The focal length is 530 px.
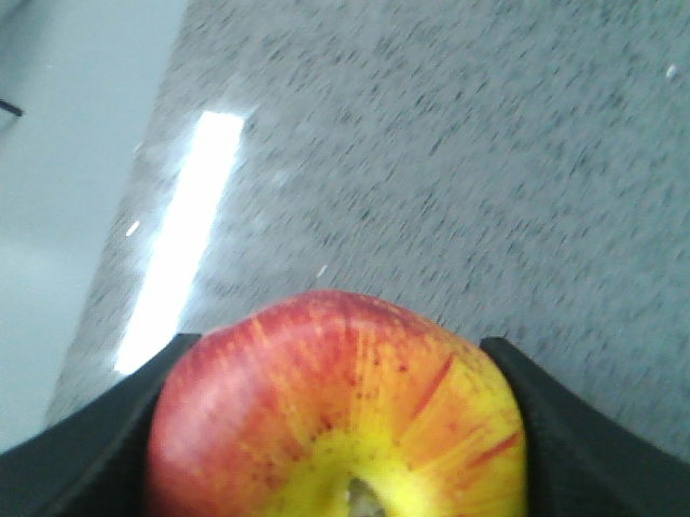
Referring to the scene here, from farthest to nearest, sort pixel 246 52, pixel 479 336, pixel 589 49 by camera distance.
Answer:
pixel 246 52
pixel 589 49
pixel 479 336

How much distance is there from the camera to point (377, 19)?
0.892ft

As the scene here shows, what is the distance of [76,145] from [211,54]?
130.0 cm

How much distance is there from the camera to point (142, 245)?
261mm

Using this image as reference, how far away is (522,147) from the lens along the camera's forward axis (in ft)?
0.815

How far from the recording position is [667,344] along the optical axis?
0.738 feet

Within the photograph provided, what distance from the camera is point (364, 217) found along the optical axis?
25.1cm

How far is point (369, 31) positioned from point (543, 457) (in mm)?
237

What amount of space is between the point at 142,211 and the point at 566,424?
0.761ft

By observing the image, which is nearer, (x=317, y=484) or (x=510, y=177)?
(x=317, y=484)

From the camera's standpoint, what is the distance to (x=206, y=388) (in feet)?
0.264

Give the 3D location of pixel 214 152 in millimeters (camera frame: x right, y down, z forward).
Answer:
(-65, -44, 267)

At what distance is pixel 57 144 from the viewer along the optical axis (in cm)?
144.8

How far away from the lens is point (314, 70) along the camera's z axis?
0.886 feet

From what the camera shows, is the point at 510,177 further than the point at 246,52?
No

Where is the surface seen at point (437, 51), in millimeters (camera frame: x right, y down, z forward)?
(46, -93, 265)

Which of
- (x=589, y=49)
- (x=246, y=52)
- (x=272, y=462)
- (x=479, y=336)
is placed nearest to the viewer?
(x=272, y=462)

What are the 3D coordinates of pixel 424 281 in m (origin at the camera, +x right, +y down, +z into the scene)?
(0.036, 0.019, 0.241)

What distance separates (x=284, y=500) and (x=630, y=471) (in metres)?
0.046

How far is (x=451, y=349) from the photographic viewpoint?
0.086 meters

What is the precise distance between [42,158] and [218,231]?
1.439 metres

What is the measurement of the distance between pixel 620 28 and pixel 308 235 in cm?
17.8
